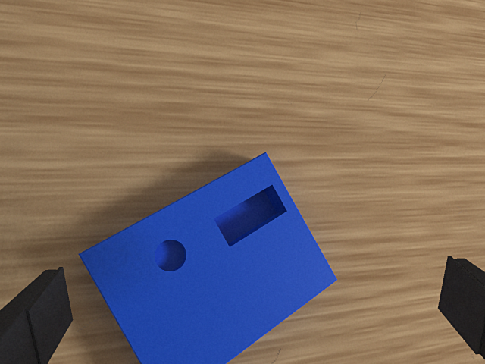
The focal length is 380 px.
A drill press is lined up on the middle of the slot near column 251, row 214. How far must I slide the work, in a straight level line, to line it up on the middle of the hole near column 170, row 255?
3.6cm
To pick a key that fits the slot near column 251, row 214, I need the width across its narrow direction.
1.3cm
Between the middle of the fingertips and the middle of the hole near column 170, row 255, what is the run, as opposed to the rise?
1.9cm
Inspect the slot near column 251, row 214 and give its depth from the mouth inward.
1.1cm
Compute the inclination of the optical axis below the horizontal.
70°
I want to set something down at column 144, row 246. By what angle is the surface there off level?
0°
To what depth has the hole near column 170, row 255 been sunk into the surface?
0.5cm
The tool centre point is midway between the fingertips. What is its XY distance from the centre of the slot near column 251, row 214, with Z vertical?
2.8cm
